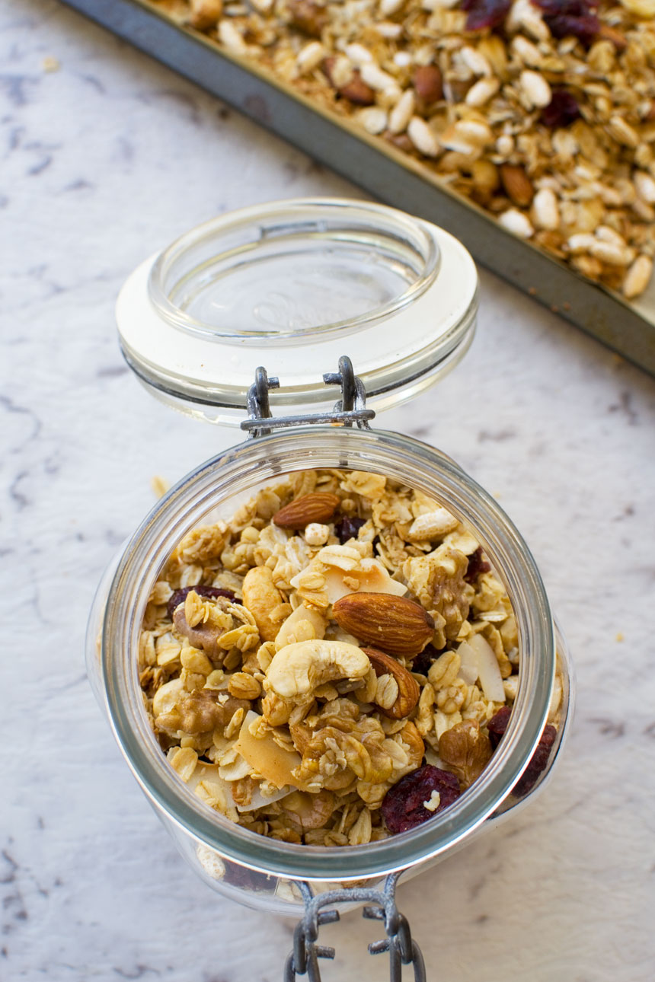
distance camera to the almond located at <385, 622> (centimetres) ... 26.6
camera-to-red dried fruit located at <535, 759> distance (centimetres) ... 27.5
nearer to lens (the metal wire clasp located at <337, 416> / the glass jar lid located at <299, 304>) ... metal wire clasp
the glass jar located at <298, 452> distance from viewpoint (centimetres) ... 28.8
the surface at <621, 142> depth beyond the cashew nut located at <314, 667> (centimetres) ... 13.2
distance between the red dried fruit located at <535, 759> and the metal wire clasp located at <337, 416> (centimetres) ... 9.0
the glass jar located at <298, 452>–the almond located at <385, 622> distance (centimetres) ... 4.8
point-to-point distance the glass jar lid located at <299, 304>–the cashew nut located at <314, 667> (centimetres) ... 12.5
